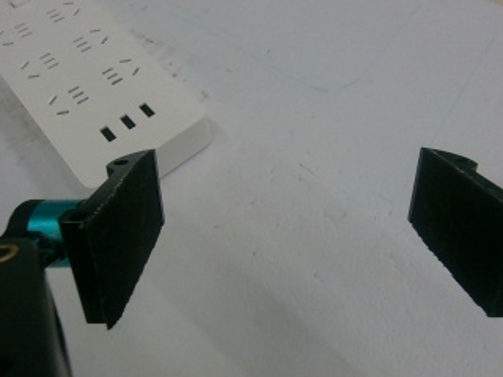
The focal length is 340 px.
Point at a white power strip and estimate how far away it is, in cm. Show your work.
Position in the image: (112, 109)
Edges: (32, 113), (131, 39)
Apparent span = √((131 - 32)² + (113 - 39)²) = 124 px
Physical span ≈ 8.5 cm
Depth = focal length · physical span / apparent span = 340 · 8.5 / 124 = 23.3 cm
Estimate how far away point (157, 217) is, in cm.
11.4
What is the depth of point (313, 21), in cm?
30.4
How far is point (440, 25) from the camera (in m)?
0.303
